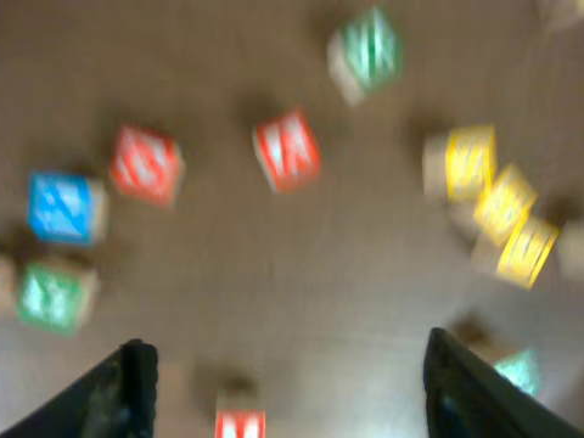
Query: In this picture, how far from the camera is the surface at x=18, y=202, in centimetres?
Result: 23.8 cm or so.
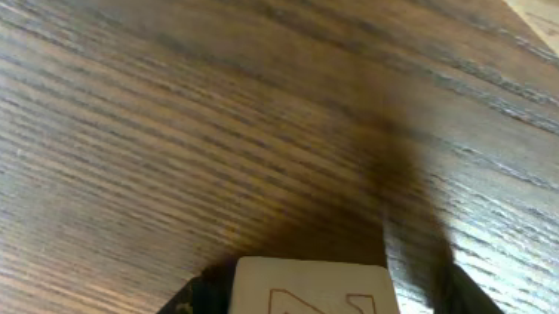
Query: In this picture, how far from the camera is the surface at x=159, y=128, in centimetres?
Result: 8.4 cm or so.
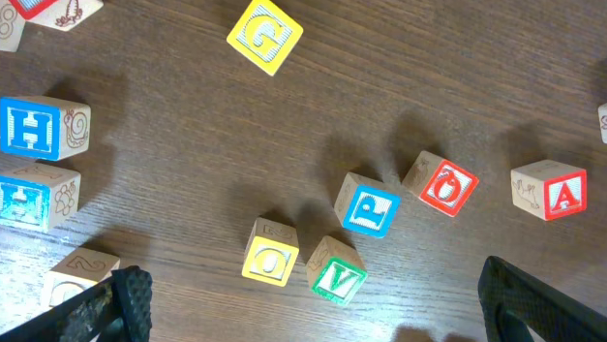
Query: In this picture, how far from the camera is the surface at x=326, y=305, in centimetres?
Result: 25.2 cm or so.
